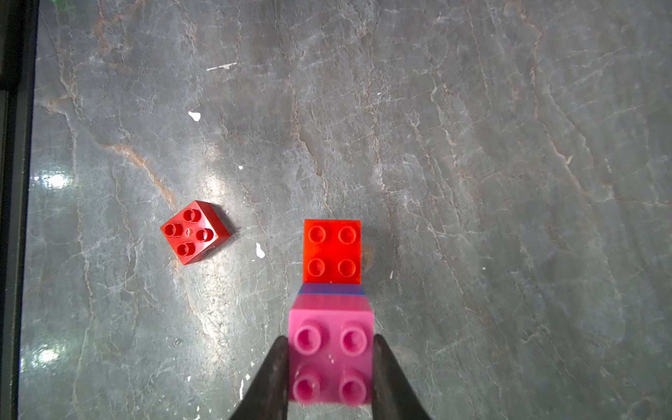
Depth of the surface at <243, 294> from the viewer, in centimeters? 18.3 centimeters or so.
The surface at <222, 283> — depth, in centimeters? Close to 18.4 centimeters.
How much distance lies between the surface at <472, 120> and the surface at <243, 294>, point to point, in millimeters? I'd say 225 millimeters.
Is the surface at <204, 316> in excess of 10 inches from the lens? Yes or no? No
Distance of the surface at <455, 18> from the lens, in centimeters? About 19.6 centimeters.
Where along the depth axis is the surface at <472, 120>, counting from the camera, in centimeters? 19.0 centimeters from the camera.
